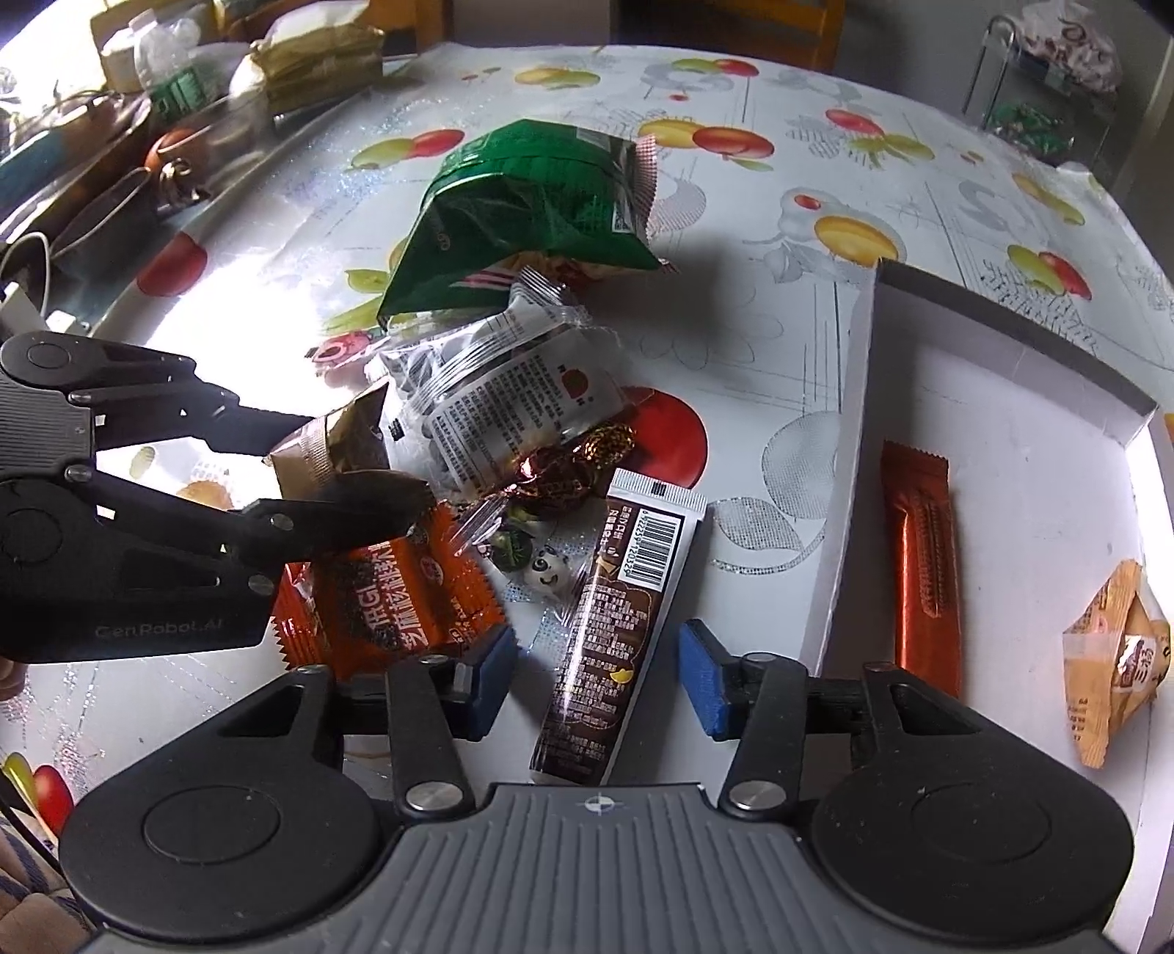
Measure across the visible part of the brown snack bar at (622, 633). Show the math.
True size ≈ 2.9 cm
Endpoints: (568, 616), (656, 645)
Size in the image = √((656 − 568)² + (645 − 616)²) = 93 px
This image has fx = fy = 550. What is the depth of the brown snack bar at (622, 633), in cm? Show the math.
Depth = focal length × true size ÷ size in the image = 550 × 2.9 ÷ 93 = 17.2 cm
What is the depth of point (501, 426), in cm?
19.1
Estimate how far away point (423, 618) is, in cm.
16.0
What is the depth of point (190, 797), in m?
0.042
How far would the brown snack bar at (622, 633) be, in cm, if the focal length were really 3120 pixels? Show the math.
Depth = focal length × true size ÷ size in the image = 3120 × 2.9 ÷ 93 = 97.3 cm
